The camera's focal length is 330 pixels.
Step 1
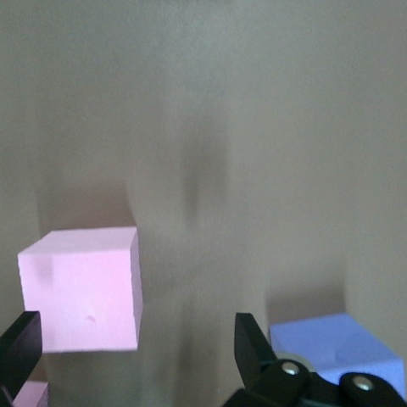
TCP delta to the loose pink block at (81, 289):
left by 0.03 m, up by 0.01 m and forward by 0.02 m
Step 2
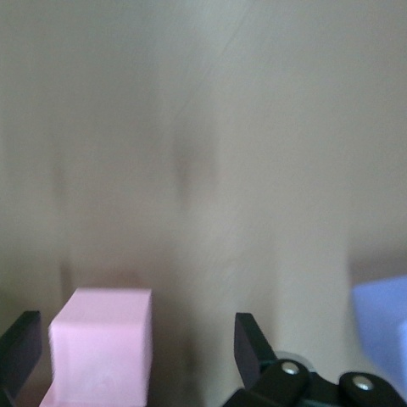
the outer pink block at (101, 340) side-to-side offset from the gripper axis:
left by 0.03 m
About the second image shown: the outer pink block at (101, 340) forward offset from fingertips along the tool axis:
0.05 m
